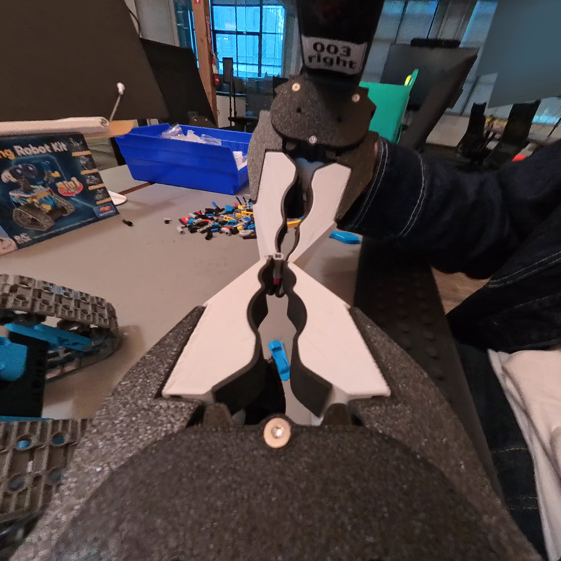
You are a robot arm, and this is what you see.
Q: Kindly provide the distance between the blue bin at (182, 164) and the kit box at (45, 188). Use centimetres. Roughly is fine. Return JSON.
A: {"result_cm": 26}
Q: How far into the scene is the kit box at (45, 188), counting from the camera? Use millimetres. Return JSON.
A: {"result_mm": 336}
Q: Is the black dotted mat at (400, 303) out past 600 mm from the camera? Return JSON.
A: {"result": false}
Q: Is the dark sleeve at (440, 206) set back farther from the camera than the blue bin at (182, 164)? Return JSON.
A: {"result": false}
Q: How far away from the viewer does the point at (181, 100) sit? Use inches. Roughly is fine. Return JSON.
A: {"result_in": 52}
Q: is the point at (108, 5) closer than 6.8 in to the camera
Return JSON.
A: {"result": false}
